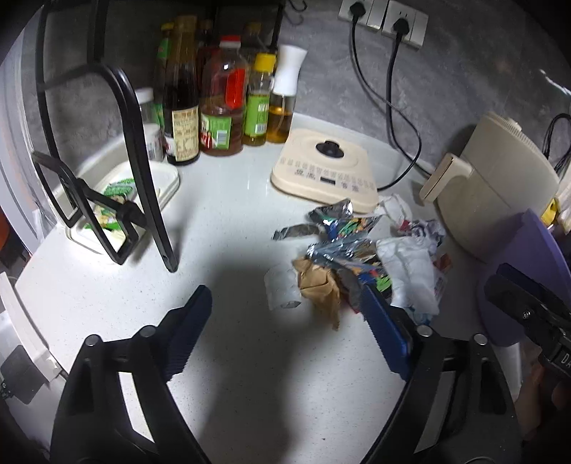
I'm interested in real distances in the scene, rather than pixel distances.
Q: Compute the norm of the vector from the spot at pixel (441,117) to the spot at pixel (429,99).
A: Estimated: 5.0 cm.
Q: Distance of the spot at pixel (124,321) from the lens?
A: It's 15.9 cm away.
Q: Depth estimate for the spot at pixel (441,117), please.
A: Approximately 35.2 cm.
